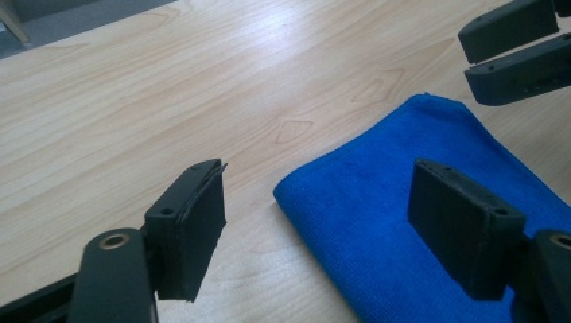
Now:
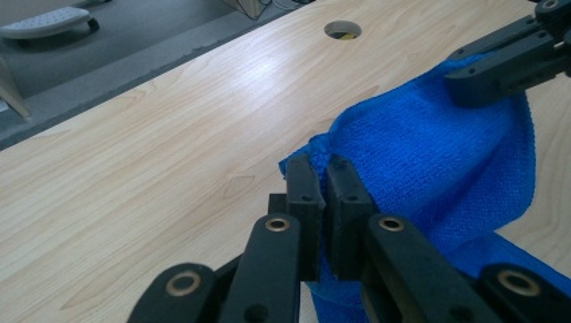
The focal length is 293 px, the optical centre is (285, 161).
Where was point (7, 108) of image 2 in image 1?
[4, 29]
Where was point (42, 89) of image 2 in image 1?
[42, 14]
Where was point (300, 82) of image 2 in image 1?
[364, 23]
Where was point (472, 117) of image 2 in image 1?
moved
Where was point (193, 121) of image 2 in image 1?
[238, 51]
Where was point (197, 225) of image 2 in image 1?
[245, 170]
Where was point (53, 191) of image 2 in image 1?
[70, 112]
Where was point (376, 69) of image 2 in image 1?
[451, 19]
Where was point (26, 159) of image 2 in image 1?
[37, 71]
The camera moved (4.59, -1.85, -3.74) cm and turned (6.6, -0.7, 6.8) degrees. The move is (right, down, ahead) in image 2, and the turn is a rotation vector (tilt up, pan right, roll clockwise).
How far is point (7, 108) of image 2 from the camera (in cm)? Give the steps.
Same point in image 1: (4, 29)
Lens distortion: small
Without the rotation = (4, 29) rotated by (-6.6, 0.7, -6.8) degrees = (10, 101)
Disparity in y = 101 - 108 = -7 px, too small to triangulate
Depth ~ 108.2 cm
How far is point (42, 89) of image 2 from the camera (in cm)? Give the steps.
Same point in image 1: (42, 14)
Lens distortion: small
Without the rotation = (42, 14) rotated by (-6.6, 0.7, -6.8) degrees = (45, 83)
Disparity in y = 83 - 89 = -6 px, too small to triangulate
Depth ~ 124.7 cm
